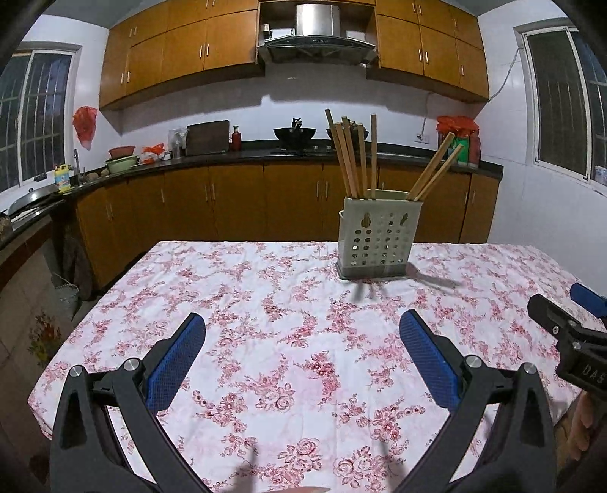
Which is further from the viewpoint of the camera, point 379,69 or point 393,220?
point 379,69

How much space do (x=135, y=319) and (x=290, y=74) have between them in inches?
82.49

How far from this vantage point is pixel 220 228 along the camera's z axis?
1.62m

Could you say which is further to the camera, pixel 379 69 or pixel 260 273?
pixel 379 69

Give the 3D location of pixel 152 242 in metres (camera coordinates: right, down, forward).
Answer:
(-1.250, -0.034, 1.664)

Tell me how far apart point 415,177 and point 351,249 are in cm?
137.8

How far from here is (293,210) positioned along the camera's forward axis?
5.133 feet

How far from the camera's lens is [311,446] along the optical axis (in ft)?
0.49

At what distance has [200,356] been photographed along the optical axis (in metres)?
0.24

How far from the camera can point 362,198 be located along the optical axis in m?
0.34

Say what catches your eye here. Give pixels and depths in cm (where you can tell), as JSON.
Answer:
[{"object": "floral tablecloth", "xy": [289, 341], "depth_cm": 27.2}, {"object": "pale perforated utensil holder", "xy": [377, 239], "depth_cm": 37.4}, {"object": "sink", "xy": [76, 167]}]

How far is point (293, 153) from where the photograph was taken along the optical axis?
1447 millimetres

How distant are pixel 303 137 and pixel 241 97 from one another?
31.00 inches

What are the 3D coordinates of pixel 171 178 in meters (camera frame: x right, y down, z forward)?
(-0.948, -0.486, 1.449)

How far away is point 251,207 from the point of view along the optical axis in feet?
5.09

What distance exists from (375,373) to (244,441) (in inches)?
6.12

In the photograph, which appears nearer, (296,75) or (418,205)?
(418,205)

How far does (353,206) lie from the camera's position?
337mm
